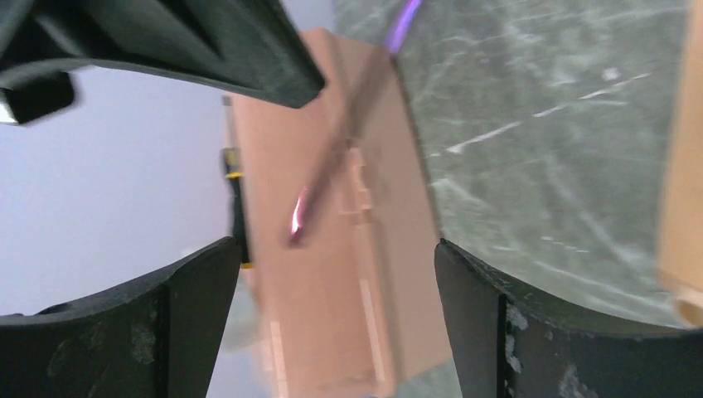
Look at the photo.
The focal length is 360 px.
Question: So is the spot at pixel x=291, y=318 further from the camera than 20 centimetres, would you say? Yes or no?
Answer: yes

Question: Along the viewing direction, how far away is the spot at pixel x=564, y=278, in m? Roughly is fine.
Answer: 0.28

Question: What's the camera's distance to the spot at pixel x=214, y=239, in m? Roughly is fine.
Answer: 0.55

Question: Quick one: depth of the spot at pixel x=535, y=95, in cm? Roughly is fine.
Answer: 29

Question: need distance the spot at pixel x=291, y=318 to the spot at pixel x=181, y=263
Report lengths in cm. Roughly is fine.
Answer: 23

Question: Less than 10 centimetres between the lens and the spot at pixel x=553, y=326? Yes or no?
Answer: yes

